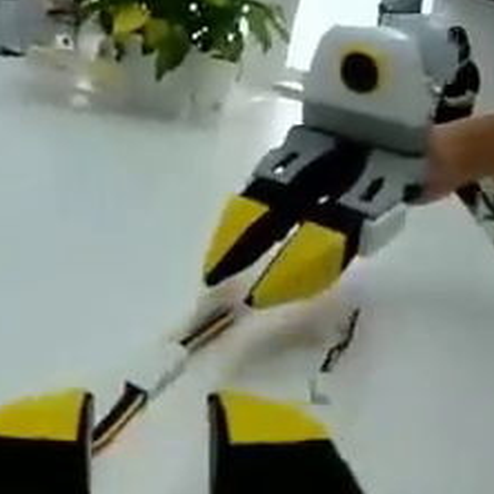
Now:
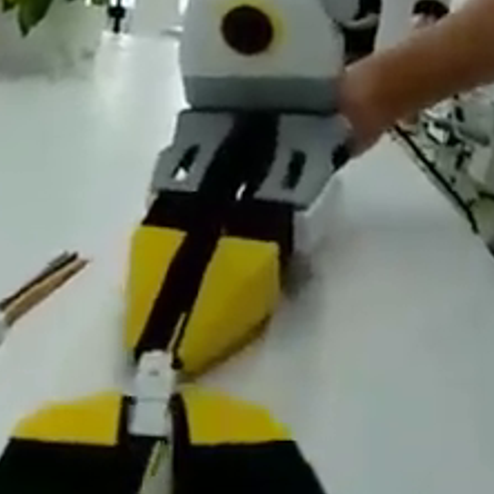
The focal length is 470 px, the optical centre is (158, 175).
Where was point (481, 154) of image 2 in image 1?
out of view
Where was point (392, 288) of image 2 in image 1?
[478, 366]
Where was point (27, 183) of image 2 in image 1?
[177, 230]
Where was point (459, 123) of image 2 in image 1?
out of view
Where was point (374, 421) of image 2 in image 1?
[458, 468]
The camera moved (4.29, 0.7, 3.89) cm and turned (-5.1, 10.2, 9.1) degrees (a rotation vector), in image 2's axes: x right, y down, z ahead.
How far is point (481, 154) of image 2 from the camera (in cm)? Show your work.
In image 1: out of view, so can't triangulate
Depth ≈ 280.2 cm
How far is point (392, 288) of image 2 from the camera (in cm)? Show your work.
In image 1: (478, 366)
Lens distortion: too large to triangulate
Depth ≈ 21.6 cm
